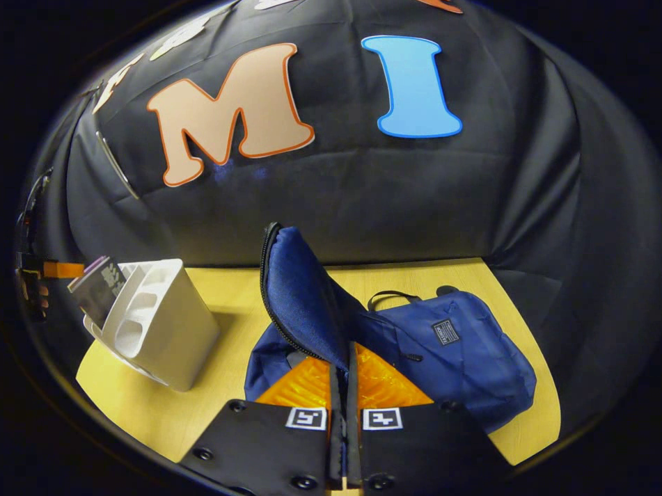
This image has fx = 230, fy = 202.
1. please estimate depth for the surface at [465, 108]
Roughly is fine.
Approx. 28 centimeters
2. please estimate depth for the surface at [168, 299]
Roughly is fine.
Approx. 28 centimeters
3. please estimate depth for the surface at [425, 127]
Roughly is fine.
Approx. 32 centimeters
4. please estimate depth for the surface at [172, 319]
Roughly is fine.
Approx. 28 centimeters
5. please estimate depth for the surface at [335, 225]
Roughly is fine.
Approx. 47 centimeters
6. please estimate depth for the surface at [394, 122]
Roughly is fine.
Approx. 32 centimeters
